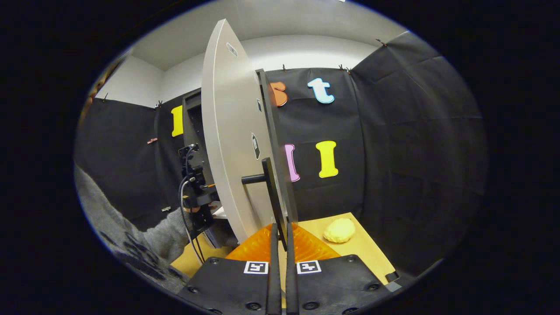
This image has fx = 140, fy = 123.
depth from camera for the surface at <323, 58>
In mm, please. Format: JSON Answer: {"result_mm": 942}
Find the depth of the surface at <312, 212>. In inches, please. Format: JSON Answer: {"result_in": 38.9}
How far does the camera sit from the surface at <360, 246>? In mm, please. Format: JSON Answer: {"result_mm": 440}
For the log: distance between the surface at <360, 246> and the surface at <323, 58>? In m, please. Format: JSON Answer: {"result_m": 1.624}
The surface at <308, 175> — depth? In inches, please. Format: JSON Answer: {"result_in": 38.4}
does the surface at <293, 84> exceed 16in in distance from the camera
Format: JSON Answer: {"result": true}
